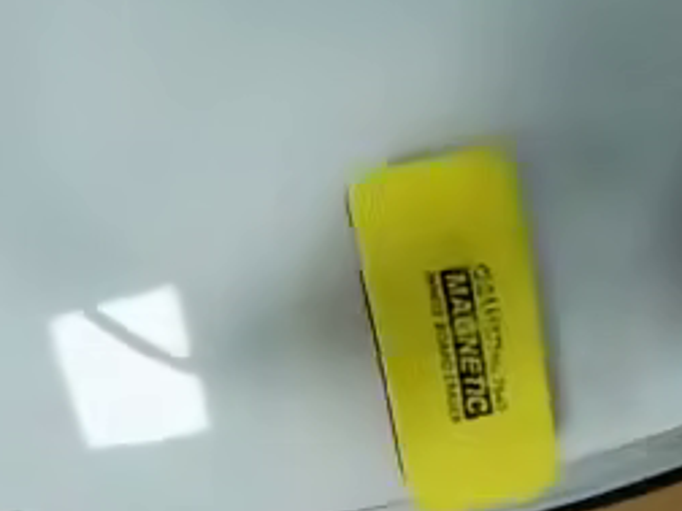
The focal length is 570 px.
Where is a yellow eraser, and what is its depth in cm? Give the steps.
Pixel: (442, 241)
Endpoints: (380, 349), (539, 317)
Apparent size = sqrt((539 - 380)**2 + (349 - 317)**2) = 162 px
Real size ~ 4.8 cm
Distance = focal length * real size / apparent size = 570 * 4.8 / 162 = 16.9 cm
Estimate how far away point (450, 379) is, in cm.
16.4
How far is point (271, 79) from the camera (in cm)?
17.8
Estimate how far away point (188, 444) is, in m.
0.191
